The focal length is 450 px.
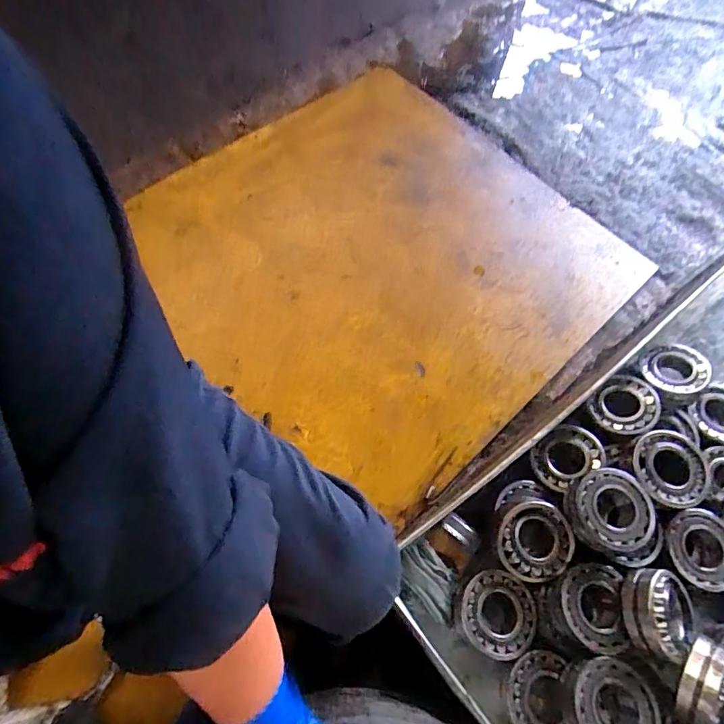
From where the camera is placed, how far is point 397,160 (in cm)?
121.3

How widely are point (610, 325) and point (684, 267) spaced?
1.010 feet

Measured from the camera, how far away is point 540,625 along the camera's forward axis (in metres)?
0.654

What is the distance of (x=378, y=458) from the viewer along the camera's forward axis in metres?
0.882

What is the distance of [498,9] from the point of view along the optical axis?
1517mm

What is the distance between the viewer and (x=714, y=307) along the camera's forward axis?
92.3 centimetres

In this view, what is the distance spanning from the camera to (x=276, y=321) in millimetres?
1020

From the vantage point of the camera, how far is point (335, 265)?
1084 millimetres

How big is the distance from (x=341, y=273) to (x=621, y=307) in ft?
2.208

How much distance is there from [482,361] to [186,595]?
32.93 inches

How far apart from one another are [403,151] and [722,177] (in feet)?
2.984

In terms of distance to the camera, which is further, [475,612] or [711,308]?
[711,308]

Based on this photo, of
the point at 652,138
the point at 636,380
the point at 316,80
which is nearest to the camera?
the point at 636,380

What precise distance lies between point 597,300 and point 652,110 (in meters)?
0.728

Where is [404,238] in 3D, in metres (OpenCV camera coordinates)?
(0.108, -0.311, 1.127)

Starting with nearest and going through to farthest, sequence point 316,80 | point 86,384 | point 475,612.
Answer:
point 86,384 → point 475,612 → point 316,80

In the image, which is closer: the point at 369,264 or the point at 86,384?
the point at 86,384

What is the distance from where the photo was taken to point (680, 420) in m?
0.800

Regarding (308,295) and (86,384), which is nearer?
(86,384)

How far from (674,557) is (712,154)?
4.020 ft

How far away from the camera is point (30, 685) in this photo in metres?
0.673

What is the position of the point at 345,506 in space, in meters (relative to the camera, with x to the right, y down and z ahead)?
(-0.015, 0.133, 0.410)

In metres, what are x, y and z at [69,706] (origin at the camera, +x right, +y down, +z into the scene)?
(-0.442, 0.519, 0.673)
